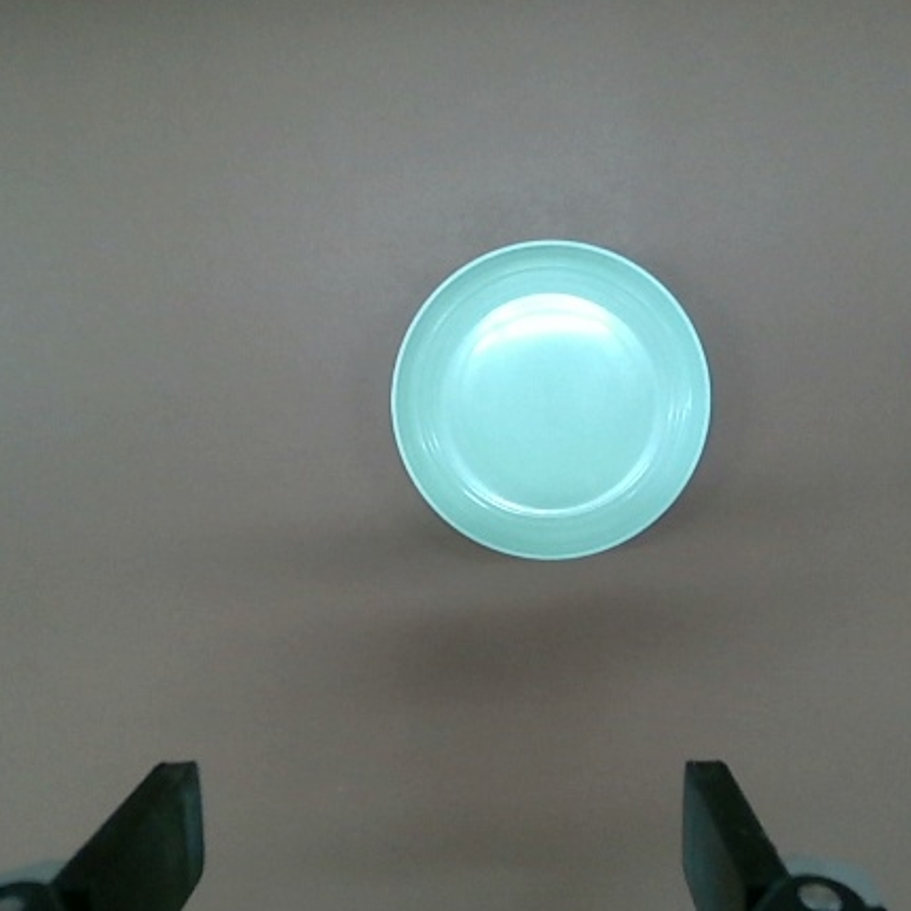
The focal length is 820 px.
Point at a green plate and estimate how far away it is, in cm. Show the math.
Pixel: (548, 381)
Endpoints: (392, 400), (709, 400)
Apparent span = 709 - 392 = 317 px
Actual span ~ 19.6 cm
Distance from the camera = focal length * actual span / apparent span = 820 * 19.6 / 317 = 50.7 cm
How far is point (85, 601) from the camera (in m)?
0.557
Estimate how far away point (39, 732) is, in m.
0.572
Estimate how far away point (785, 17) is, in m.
0.494
